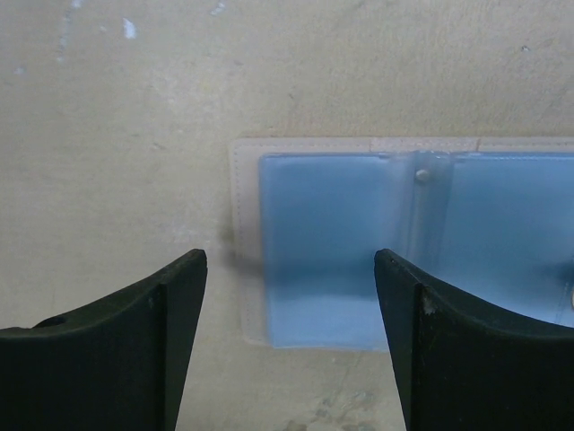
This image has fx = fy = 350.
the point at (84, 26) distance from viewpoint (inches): 5.5
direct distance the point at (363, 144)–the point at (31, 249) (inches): 6.7
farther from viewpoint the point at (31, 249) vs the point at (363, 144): point at (31, 249)
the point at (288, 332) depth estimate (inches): 7.0
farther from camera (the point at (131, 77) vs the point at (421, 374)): point at (131, 77)
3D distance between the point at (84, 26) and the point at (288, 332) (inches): 6.4
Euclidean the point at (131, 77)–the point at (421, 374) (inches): 6.0
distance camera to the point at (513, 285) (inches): 6.3
